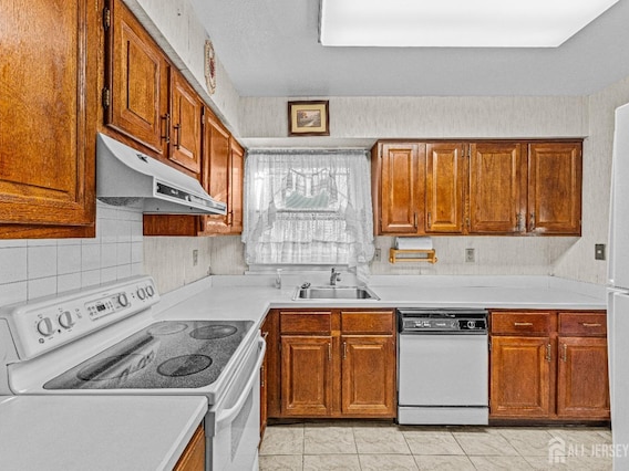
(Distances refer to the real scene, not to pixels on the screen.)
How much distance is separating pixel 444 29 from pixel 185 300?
2.23 meters

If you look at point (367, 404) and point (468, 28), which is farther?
point (367, 404)

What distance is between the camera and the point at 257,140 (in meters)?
3.31

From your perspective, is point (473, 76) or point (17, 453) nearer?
point (17, 453)

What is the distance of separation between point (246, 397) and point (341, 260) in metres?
2.10

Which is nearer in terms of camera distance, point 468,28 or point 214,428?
point 214,428

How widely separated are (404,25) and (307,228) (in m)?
1.84

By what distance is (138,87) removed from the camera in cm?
141

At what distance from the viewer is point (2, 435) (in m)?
0.95

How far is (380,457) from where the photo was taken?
2478mm

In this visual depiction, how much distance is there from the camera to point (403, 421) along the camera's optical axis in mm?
2806

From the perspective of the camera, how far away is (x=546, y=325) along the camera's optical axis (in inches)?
111

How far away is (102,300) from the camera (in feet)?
5.30

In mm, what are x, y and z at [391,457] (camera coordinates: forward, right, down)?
(2480, 460, 1327)

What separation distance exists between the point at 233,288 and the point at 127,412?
8.00 feet

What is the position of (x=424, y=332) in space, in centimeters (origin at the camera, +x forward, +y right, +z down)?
(279, 74, 65)

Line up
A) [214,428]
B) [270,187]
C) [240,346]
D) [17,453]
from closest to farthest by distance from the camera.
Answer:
[17,453] → [214,428] → [240,346] → [270,187]

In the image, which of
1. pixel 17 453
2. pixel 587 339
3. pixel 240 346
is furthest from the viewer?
pixel 587 339

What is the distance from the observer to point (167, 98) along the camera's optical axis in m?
1.69

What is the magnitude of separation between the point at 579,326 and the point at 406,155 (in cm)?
169

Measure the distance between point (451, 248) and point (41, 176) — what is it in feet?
10.4

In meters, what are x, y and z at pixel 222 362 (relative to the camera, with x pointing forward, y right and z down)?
(1.43, -0.32, 0.44)

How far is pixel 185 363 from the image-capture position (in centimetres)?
143
